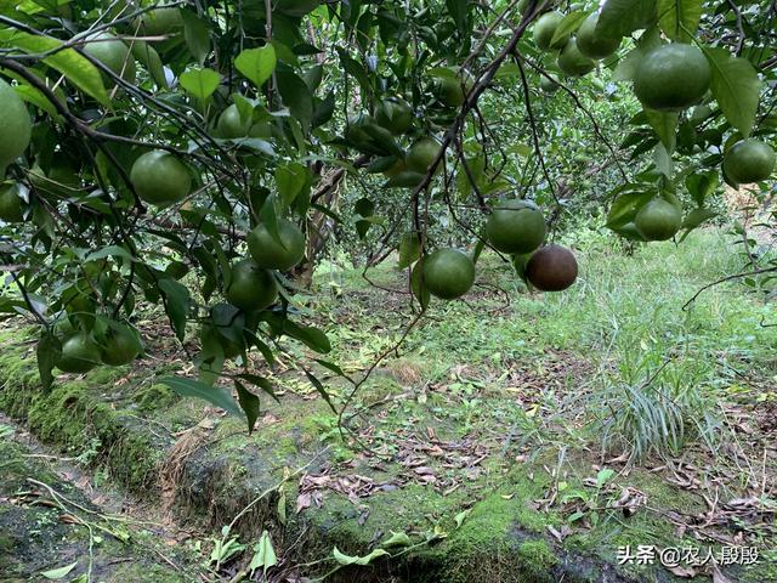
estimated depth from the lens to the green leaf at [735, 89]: 72.5 centimetres
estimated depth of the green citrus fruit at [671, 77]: 71.8 centimetres
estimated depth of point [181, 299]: 97.4 centimetres
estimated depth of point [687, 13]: 72.1 centimetres
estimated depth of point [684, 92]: 72.2 centimetres
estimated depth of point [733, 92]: 72.8 centimetres
